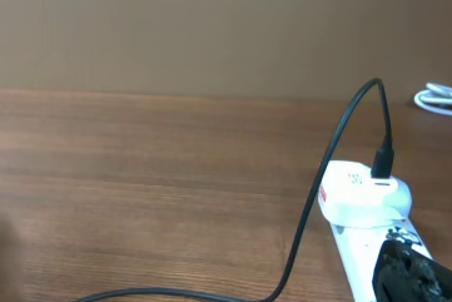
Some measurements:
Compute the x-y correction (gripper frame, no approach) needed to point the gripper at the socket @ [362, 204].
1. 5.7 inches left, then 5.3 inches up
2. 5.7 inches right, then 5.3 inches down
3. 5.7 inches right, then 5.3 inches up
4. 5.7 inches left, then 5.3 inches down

2.

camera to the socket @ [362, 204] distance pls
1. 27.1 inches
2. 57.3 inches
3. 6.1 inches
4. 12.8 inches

4.

